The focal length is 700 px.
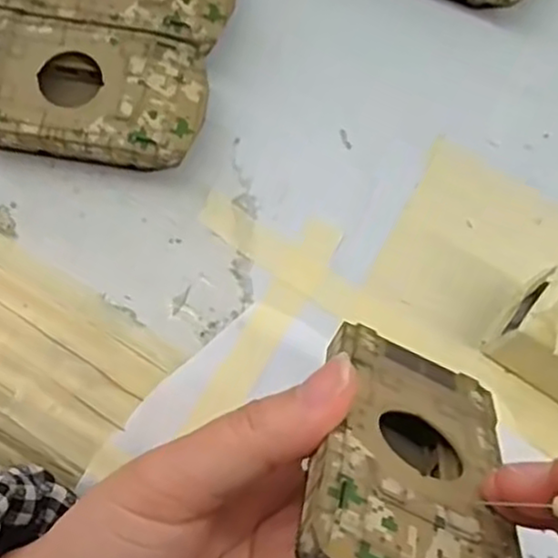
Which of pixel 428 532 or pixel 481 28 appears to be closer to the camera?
pixel 428 532

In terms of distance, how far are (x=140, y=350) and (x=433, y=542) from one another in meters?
0.150

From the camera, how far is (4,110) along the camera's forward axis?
27.2 centimetres

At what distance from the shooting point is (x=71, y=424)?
25.3 centimetres

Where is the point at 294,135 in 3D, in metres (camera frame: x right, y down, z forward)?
(0.005, -0.058, 0.312)

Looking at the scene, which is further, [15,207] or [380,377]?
[15,207]

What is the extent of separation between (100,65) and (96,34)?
14 mm

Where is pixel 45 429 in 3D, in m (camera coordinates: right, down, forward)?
(-0.089, 0.057, 0.252)

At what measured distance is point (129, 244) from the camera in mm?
285

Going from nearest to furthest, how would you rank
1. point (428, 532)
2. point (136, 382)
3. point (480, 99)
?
point (428, 532)
point (136, 382)
point (480, 99)

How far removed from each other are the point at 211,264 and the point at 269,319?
3.4cm

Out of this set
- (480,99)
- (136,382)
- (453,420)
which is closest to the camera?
(453,420)

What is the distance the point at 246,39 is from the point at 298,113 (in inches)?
1.53

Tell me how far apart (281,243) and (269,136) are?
0.048m

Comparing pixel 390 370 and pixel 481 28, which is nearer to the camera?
pixel 390 370

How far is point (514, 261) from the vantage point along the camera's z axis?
30.0cm

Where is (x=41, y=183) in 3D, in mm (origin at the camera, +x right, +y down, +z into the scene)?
(-98, -38, 291)

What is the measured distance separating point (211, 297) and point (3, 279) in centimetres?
8.3

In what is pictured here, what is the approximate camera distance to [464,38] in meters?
0.335

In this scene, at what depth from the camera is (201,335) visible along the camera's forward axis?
27.5 centimetres

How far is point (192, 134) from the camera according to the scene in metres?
0.284

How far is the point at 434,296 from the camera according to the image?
290 mm

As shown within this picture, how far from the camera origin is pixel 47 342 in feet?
0.843
